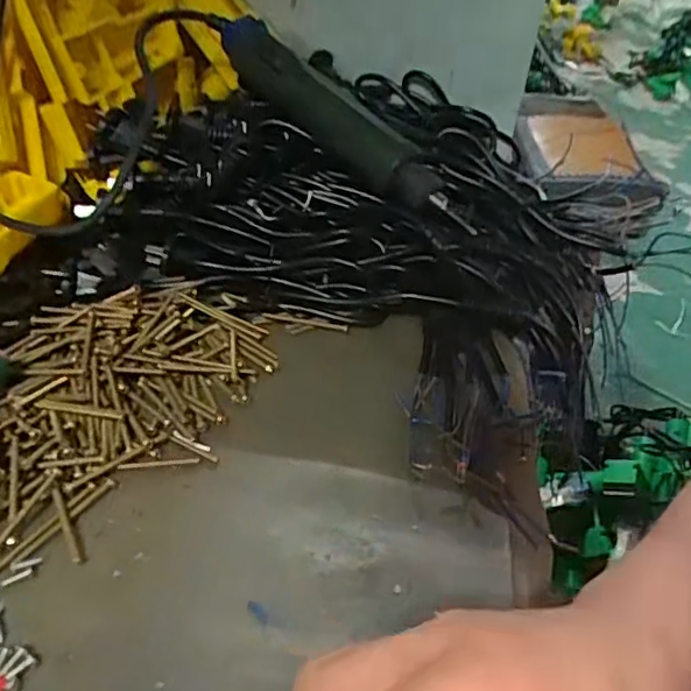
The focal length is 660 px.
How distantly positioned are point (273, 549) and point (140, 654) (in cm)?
7.2

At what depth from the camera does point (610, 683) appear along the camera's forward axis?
19.2 cm

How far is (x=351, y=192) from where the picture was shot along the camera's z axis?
0.493 meters

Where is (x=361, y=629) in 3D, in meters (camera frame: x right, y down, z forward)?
(0.007, 0.122, 0.280)

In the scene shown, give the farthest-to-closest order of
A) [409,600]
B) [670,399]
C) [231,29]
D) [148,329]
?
[670,399] → [231,29] → [148,329] → [409,600]

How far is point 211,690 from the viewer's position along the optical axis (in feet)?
0.837

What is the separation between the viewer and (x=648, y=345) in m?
1.700

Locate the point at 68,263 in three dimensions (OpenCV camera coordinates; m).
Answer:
(-0.190, -0.056, 0.447)

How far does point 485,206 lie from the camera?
540 mm

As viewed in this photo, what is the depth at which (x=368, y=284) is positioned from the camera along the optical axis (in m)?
0.452

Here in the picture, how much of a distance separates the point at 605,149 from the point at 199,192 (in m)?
1.126

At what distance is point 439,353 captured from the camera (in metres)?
0.434

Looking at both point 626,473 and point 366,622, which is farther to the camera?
point 626,473

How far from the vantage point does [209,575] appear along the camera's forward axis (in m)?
0.296

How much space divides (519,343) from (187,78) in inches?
14.61

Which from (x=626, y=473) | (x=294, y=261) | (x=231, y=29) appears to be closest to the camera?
(x=294, y=261)

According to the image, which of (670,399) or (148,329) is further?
(670,399)

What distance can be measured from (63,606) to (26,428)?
104mm

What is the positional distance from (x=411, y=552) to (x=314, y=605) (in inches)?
2.12

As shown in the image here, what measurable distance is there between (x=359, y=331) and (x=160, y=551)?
0.201 m

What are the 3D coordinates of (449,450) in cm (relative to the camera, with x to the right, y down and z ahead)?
(5.6, 5.7, 35.6)

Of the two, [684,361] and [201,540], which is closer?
[201,540]

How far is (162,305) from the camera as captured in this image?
0.418 m
